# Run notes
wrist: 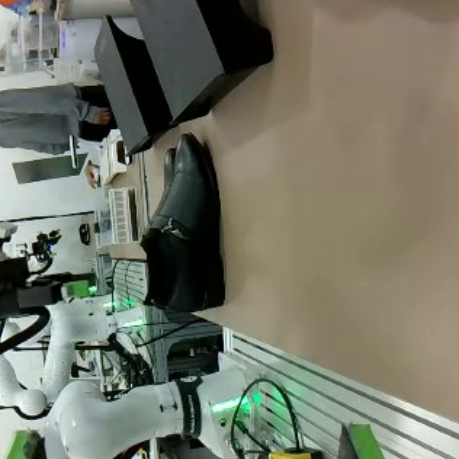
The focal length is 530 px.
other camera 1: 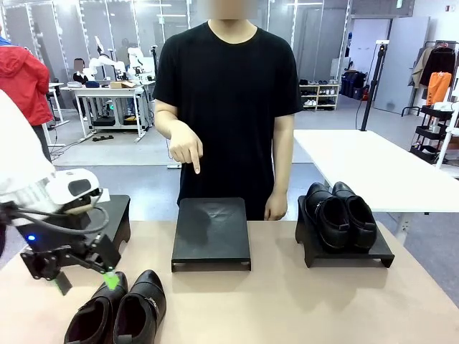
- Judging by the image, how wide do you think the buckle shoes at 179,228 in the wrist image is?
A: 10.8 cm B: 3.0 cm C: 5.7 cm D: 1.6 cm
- A
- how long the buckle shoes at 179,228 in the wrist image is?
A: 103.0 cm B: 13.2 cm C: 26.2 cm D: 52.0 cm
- C
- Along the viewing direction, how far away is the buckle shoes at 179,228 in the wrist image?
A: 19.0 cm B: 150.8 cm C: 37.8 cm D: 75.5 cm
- D
